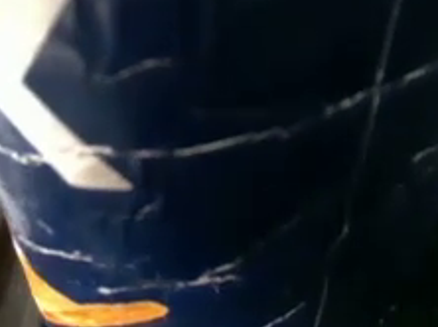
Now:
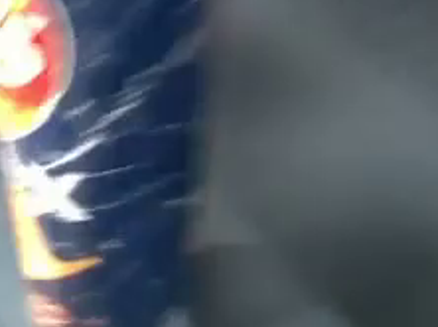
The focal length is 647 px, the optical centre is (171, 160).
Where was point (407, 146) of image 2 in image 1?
out of view
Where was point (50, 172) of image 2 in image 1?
moved
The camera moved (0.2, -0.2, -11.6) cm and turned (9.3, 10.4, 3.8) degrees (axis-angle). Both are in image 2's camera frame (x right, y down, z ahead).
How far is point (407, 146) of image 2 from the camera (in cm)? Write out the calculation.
In image 1: out of view, so can't triangulate
Depth: about 34.4 cm
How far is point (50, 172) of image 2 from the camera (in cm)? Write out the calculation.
In image 1: it moved, so can't triangulate
Depth: about 15.0 cm
